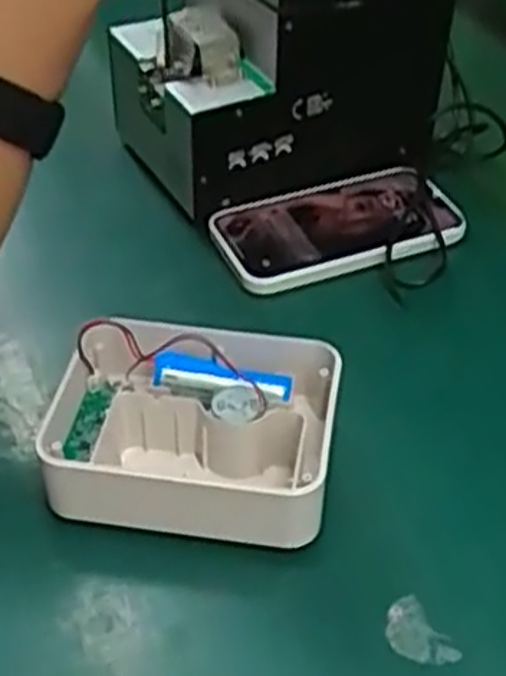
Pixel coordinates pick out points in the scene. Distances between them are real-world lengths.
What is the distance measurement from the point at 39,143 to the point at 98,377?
0.127 meters

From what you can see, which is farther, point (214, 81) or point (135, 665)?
point (214, 81)

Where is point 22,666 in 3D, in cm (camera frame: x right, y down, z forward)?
(-9.3, 13.3, 39.2)

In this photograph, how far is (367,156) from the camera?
0.639 meters

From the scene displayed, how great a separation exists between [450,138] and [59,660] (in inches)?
17.30

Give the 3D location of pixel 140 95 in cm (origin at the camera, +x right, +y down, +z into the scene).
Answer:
(-7.1, -15.3, 61.7)

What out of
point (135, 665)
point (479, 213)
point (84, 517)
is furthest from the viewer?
point (479, 213)

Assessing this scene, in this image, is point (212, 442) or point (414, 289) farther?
point (414, 289)

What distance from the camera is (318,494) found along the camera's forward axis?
408mm

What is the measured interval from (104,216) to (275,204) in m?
0.117

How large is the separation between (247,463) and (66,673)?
12.1cm

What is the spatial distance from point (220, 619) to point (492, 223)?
0.334 m

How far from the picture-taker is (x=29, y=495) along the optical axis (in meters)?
0.468

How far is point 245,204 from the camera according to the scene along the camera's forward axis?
60.9cm

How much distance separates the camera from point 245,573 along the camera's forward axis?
42.7 cm

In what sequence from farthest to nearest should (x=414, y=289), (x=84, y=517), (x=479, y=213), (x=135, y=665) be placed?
(x=479, y=213) > (x=414, y=289) > (x=84, y=517) > (x=135, y=665)

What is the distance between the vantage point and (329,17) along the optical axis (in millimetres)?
558

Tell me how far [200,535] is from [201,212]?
0.782 ft

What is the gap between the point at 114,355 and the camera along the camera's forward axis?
19.01 inches

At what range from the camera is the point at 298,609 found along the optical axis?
41.3 centimetres

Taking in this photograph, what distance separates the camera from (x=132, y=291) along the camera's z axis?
2.214 ft

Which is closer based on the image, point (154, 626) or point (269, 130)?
point (154, 626)

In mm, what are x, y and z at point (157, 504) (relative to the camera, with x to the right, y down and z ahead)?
(-41, 71, 414)
